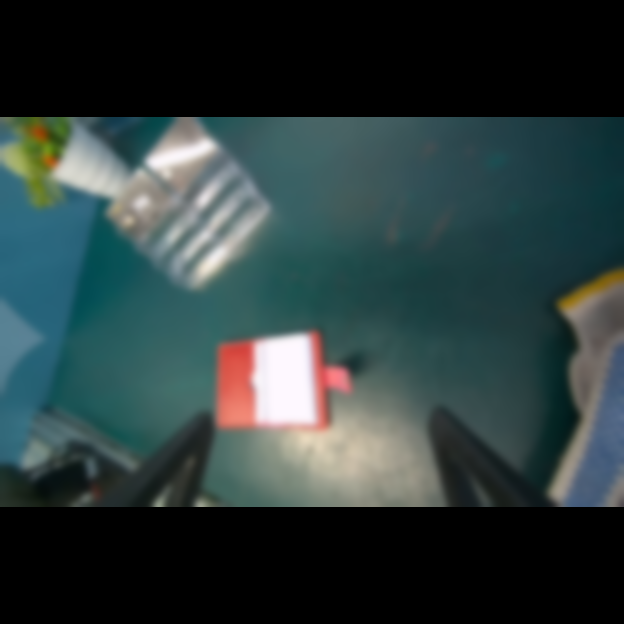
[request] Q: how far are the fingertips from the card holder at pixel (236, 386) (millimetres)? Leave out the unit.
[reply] 242
